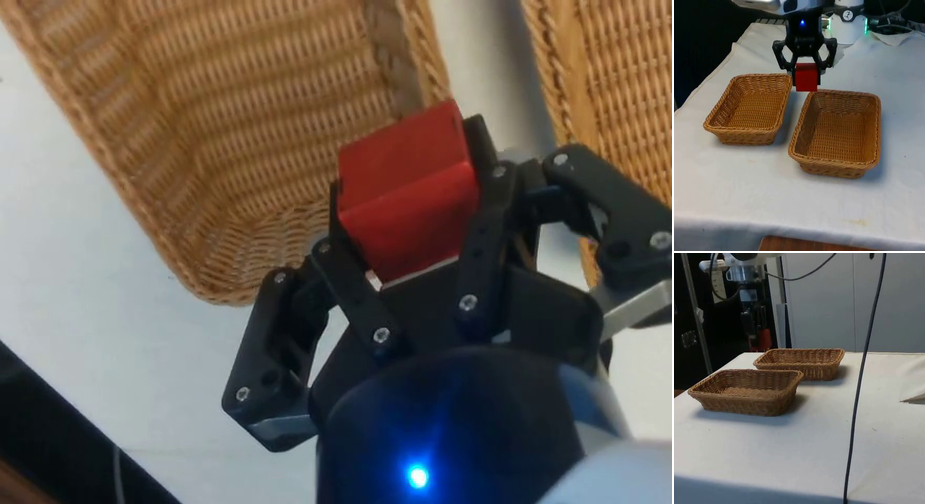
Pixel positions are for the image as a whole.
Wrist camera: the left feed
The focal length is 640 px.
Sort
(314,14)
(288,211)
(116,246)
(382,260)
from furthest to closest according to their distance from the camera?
(116,246) → (288,211) → (314,14) → (382,260)

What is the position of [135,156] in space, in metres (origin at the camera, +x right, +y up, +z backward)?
(-0.118, 0.063, -0.374)

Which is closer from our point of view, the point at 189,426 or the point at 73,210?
the point at 73,210

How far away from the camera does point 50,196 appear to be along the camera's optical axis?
0.46 metres

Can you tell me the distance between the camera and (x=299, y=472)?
70.5 cm

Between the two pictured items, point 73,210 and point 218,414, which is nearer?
point 73,210

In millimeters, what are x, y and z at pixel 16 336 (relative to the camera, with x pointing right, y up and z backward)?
(-278, -63, -558)

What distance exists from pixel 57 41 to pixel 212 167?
12.4 centimetres

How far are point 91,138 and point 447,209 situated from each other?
24.4cm

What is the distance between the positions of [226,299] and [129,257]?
0.11m

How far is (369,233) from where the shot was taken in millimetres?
189

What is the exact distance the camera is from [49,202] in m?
0.46

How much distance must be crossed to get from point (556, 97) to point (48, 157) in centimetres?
32.5

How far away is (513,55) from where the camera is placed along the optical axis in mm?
380

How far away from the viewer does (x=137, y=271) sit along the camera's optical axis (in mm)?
503

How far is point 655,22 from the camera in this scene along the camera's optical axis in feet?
1.17

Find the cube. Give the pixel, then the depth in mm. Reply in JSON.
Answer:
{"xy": [408, 199], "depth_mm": 181}

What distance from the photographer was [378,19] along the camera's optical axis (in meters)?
0.35
